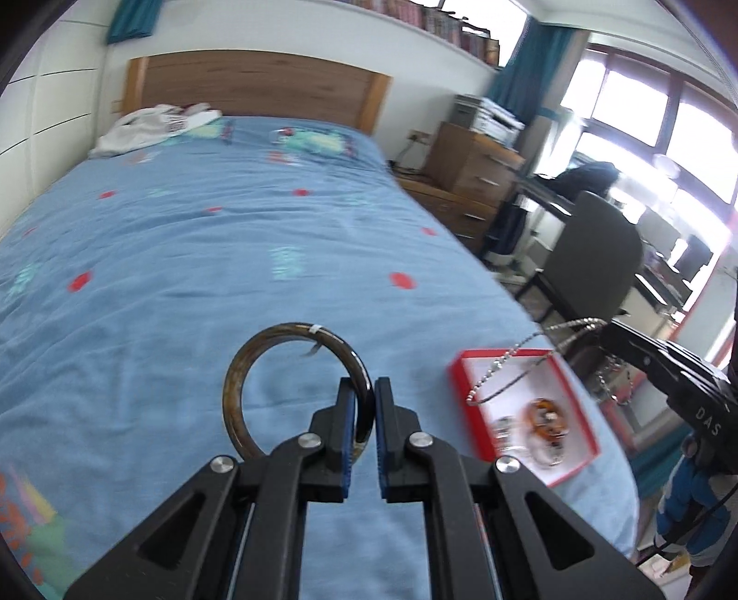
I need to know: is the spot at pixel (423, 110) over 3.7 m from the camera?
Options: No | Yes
No
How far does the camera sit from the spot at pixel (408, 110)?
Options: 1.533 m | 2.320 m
1.533 m
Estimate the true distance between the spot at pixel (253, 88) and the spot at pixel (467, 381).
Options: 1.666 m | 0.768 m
1.666 m
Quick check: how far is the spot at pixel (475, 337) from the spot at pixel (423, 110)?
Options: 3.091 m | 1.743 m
1.743 m
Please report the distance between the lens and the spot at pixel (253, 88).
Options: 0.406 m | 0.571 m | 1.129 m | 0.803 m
1.129 m
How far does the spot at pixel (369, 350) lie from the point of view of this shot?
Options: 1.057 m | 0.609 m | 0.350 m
0.350 m
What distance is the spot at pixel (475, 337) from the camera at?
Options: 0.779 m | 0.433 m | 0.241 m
0.433 m
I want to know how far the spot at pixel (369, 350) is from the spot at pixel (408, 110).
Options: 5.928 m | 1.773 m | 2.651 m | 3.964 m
1.773 m
